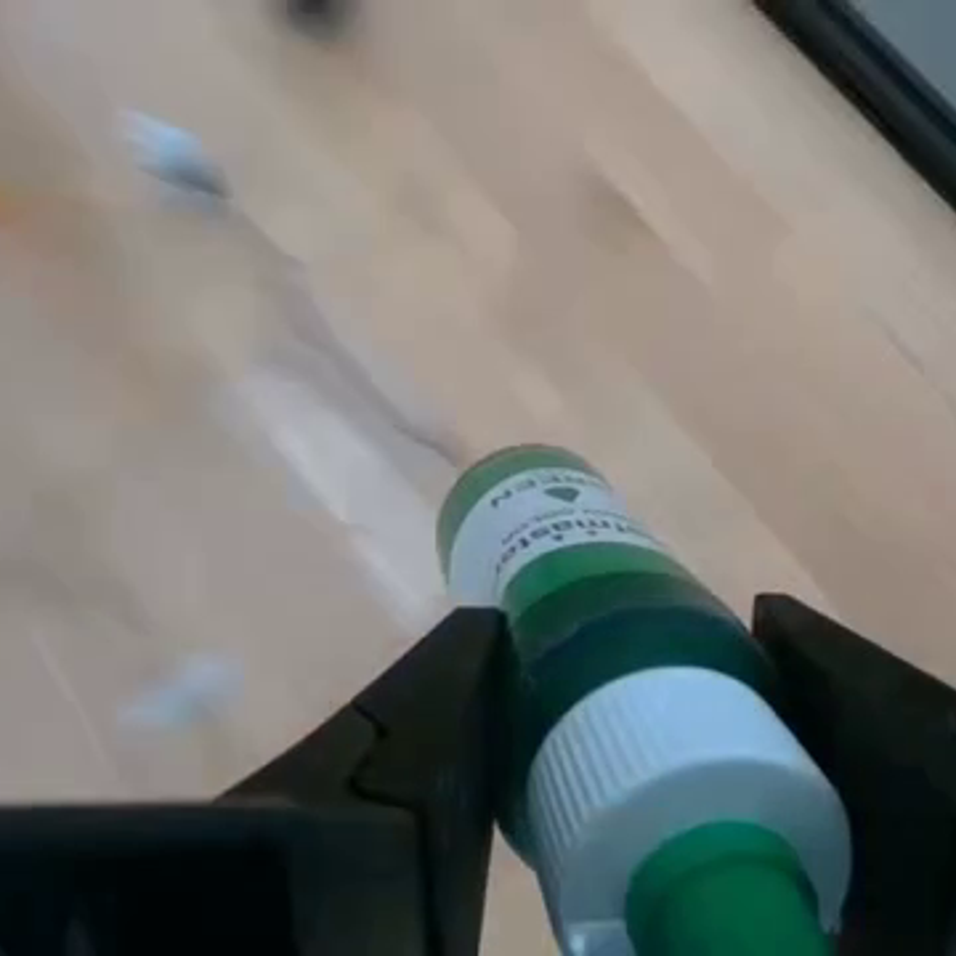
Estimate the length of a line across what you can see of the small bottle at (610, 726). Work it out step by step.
Physical size ≈ 2.8 cm
Endpoints: (505, 778), (761, 653)
Apparent size = √((761 − 505)² + (778 − 653)²) = 285 px
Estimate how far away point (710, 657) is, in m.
0.084
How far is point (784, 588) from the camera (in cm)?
33.6
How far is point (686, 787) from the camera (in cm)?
6.9
